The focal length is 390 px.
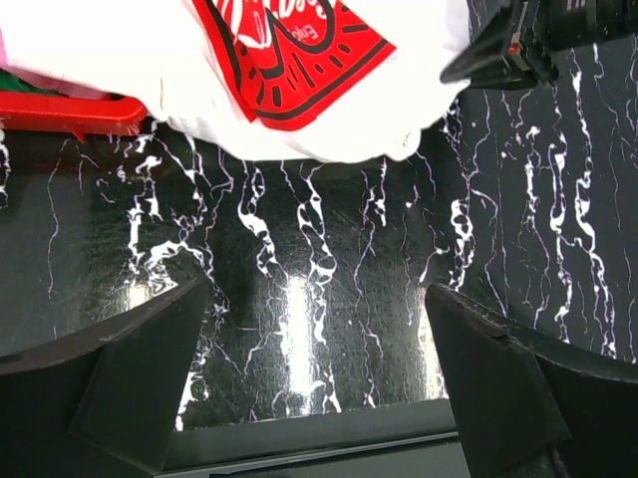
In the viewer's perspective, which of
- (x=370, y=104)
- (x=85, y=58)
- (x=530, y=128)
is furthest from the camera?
(x=530, y=128)

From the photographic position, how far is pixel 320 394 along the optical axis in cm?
35.4

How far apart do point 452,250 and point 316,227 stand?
0.482 feet

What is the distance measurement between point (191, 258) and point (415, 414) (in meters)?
0.259

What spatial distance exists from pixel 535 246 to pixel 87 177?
17.87 inches

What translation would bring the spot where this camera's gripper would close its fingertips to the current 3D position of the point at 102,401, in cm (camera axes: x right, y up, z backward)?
(-4.4, -1.4, 6.8)

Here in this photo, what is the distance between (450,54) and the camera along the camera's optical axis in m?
0.410

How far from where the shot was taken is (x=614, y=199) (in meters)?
0.471

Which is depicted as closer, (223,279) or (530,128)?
(223,279)

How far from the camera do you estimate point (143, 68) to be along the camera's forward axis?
0.876ft

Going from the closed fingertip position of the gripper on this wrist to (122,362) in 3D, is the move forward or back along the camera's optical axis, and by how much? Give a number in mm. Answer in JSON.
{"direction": "back", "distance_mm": 61}

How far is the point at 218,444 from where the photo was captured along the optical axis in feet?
1.081

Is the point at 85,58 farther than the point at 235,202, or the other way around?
the point at 235,202

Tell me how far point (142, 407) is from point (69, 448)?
28mm

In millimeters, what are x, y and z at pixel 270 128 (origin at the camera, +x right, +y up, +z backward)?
(-45, 102, -348)

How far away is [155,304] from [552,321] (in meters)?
0.445

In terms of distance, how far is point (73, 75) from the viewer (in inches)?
10.17

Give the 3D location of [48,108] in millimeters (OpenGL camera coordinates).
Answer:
(-175, 87, -247)

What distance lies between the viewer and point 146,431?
101mm

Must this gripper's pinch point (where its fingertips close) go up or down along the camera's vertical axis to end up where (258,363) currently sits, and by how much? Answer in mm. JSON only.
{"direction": "down", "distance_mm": 88}

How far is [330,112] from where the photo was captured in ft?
1.224

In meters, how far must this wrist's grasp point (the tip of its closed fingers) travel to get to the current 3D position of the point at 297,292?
0.211

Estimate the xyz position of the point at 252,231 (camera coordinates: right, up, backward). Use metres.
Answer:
(-0.061, 0.010, -0.352)

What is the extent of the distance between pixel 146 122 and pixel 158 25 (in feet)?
0.318

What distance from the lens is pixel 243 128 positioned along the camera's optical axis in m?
0.341

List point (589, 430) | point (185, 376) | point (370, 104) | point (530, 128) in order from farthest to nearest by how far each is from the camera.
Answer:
point (530, 128) → point (370, 104) → point (185, 376) → point (589, 430)

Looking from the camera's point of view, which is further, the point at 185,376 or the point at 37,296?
the point at 37,296
